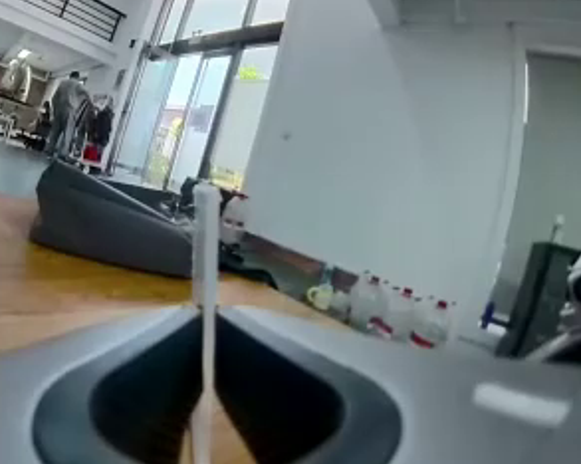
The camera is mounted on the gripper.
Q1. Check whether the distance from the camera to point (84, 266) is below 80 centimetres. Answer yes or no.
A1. yes

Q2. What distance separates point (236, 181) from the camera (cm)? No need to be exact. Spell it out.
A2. three hundred forty-six centimetres

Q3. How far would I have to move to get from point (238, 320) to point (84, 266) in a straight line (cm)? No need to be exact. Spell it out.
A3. thirty-eight centimetres

